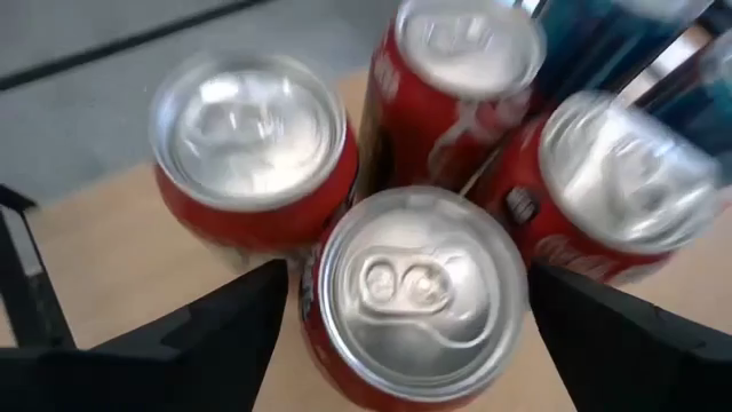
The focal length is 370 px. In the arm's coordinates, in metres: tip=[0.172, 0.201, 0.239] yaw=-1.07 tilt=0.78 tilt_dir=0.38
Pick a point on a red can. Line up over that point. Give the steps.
Red can: pixel (414, 291)
Going straight down, the gripper lands at: (403, 274)
Gap right in the image: about -0.001 m
Gap up in the image: about -0.008 m
Image right, in the arm's axes = (cos(yaw), sin(yaw)) = (cos(-1.07), sin(-1.07)) = (0.480, -0.877)
Image up, in the arm's axes = (-sin(yaw), cos(yaw)) = (0.877, 0.480)
Move = gap right * image right + gap up * image up = -0.001 * (0.480, -0.877) + (-0.008) * (0.877, 0.480) = (-0.007, -0.003) m
Target = tip + move = (0.172, 0.201) + (-0.007, -0.003) = (0.165, 0.198) m
Distance to move = sqrt((-0.007)^2 + (-0.003)^2) = 0.008 m
Lined up before the move (within 0.02 m)? 0.008 < 0.02, so yes
